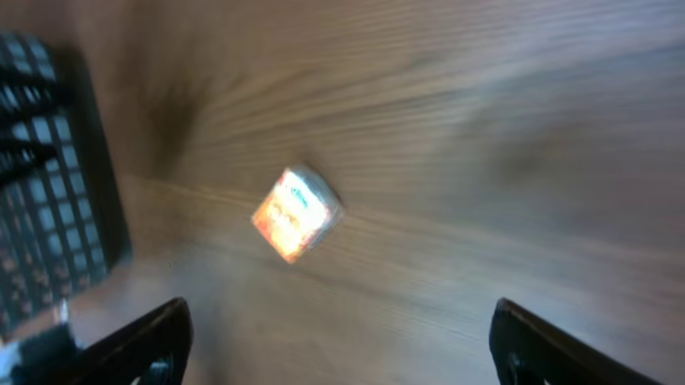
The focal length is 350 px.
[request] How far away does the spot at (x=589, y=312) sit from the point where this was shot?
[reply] 8.9 inches
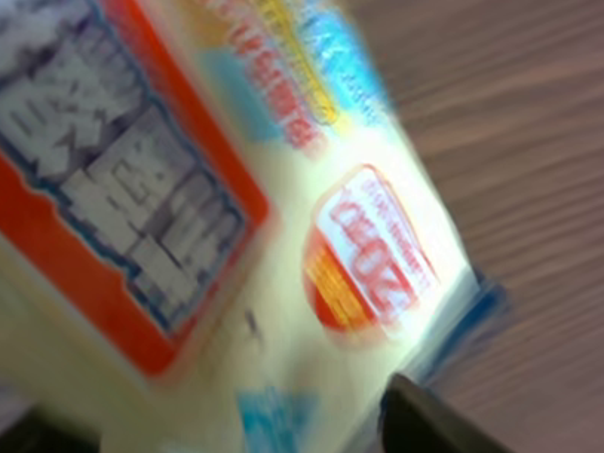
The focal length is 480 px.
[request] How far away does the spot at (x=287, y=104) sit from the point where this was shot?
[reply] 5.0 inches
